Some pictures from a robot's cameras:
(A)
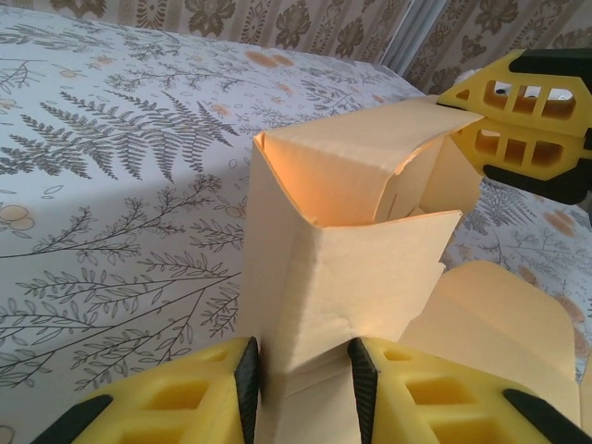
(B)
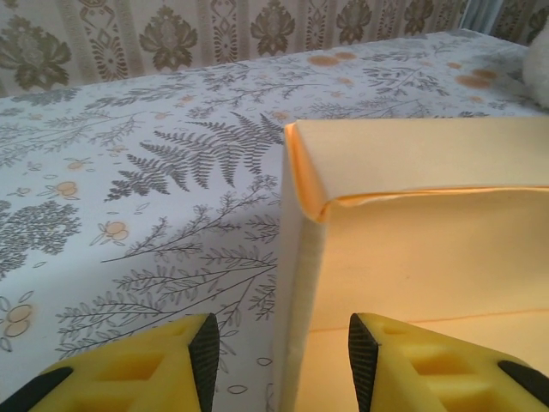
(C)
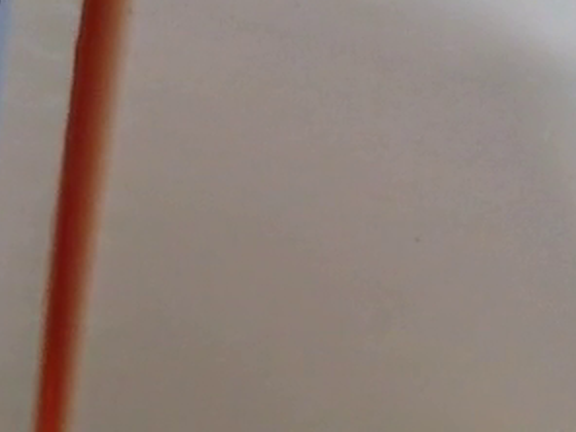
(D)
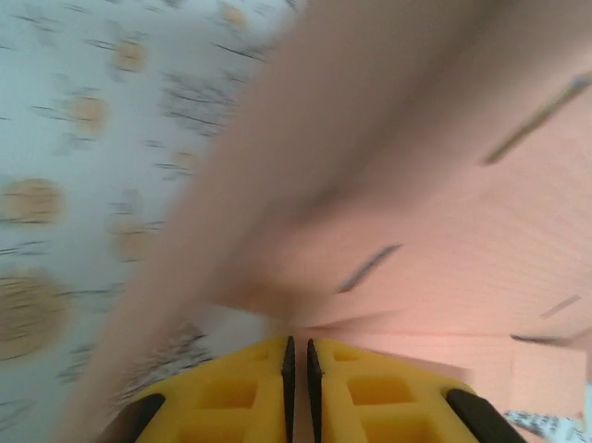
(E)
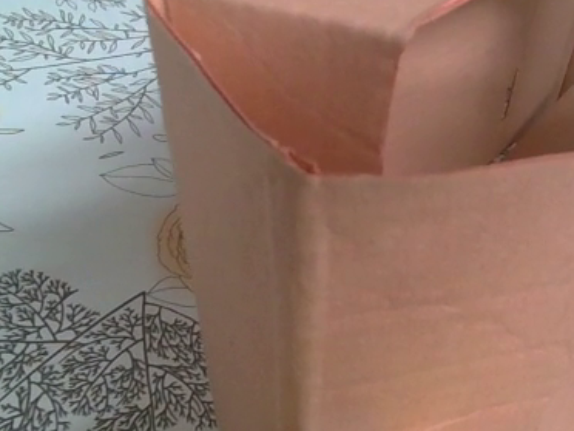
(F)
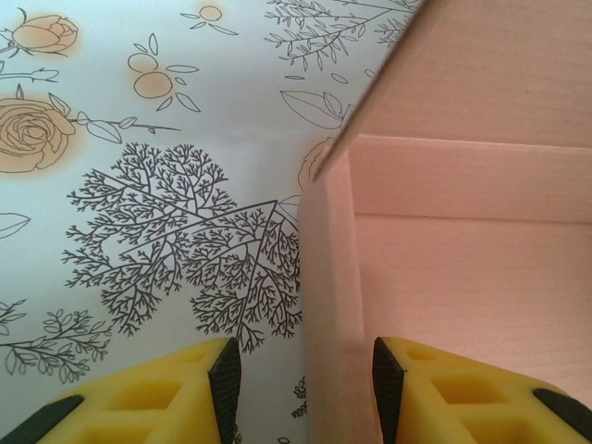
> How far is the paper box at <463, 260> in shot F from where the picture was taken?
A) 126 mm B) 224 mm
A
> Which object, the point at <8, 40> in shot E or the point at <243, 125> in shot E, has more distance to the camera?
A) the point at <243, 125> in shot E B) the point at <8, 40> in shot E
B
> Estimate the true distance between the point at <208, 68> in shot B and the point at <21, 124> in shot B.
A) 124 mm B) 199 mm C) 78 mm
B
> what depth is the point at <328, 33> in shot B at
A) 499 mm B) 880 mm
A
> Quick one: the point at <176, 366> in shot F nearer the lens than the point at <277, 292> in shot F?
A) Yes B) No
A
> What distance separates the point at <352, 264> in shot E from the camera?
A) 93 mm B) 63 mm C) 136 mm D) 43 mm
B
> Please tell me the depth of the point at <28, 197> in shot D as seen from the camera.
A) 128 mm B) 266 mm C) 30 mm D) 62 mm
A
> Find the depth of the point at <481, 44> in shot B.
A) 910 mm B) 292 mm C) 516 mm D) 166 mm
C
